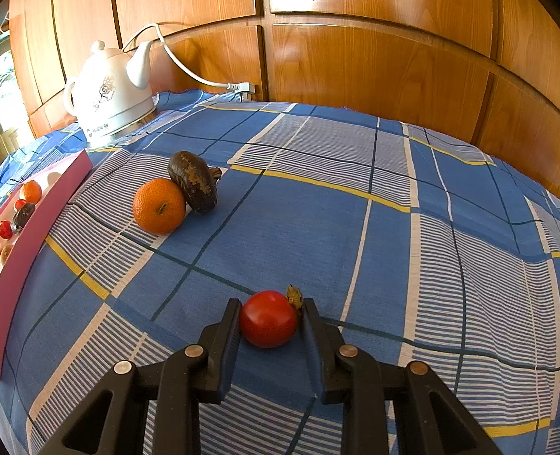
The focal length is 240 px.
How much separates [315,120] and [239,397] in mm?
310

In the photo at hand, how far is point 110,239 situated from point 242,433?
16.5 centimetres

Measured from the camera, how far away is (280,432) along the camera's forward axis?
7.5 centimetres

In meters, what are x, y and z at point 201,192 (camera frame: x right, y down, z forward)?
(-0.051, -0.023, 0.149)

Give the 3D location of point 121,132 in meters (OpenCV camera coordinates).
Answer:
(-0.261, -0.165, 0.312)

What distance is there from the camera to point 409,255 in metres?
0.142

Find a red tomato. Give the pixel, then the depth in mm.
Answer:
(268,323), 97 mm

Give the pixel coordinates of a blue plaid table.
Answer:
(353, 224)

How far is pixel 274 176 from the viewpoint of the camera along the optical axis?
0.203 meters

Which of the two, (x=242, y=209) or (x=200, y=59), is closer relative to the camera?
(x=242, y=209)

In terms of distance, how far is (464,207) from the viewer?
0.177 metres

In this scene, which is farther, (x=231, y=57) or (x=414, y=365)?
(x=231, y=57)

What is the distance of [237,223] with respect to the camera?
6.52 inches

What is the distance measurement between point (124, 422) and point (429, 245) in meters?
0.191

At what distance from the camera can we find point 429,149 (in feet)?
0.829

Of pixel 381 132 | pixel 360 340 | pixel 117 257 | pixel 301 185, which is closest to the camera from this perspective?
pixel 360 340

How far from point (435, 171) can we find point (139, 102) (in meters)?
0.444

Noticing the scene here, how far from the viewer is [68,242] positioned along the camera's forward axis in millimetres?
147

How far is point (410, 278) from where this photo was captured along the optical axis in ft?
0.429
